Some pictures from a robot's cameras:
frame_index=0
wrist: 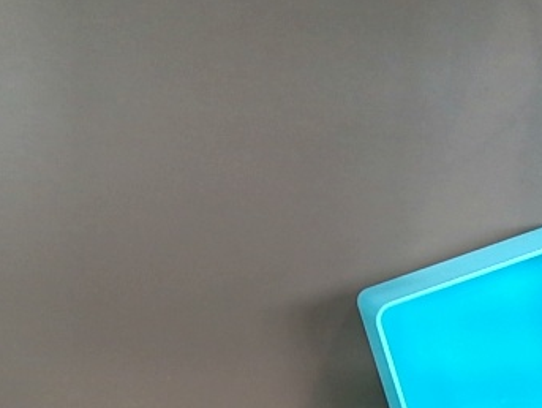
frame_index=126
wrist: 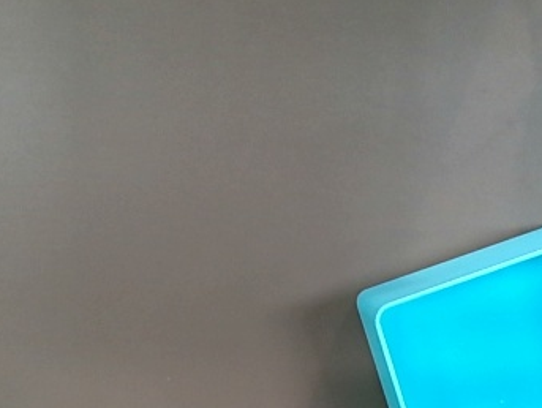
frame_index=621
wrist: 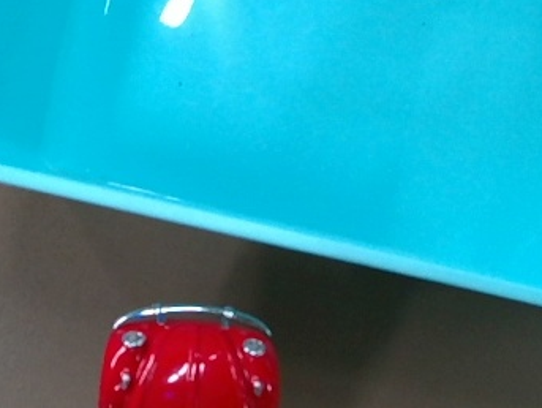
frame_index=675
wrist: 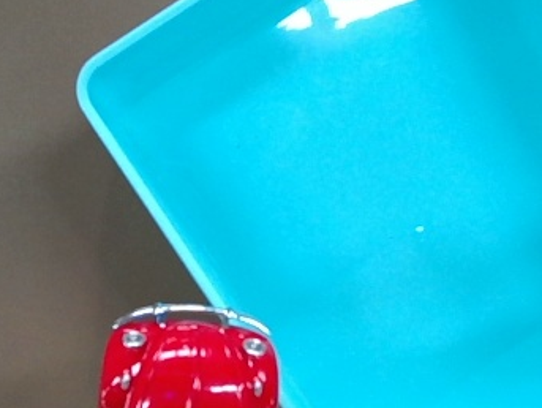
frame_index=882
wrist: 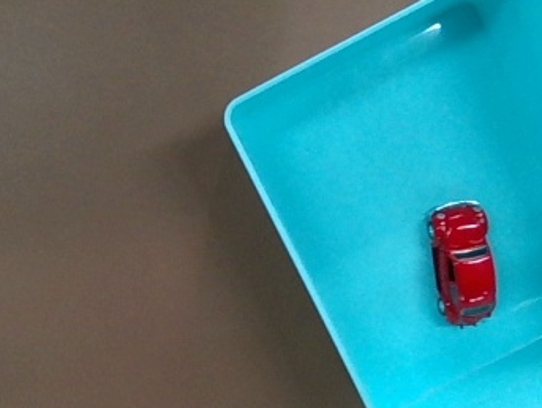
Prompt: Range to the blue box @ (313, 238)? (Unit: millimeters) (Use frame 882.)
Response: 534 mm.

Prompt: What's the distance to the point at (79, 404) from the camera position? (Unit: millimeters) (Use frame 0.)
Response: It's 555 mm away.

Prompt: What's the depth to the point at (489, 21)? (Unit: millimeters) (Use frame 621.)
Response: Approximately 272 mm.

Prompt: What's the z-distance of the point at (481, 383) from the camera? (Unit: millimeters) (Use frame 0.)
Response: I'd say 601 mm.

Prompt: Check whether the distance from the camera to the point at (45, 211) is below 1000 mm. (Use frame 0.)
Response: yes

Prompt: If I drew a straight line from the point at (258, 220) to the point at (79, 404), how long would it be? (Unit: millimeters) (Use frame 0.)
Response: Roughly 244 mm in a straight line.

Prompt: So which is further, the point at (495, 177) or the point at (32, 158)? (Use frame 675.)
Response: The point at (495, 177), I'd say.

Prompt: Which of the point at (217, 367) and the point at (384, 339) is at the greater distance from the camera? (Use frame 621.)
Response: The point at (384, 339) is further.

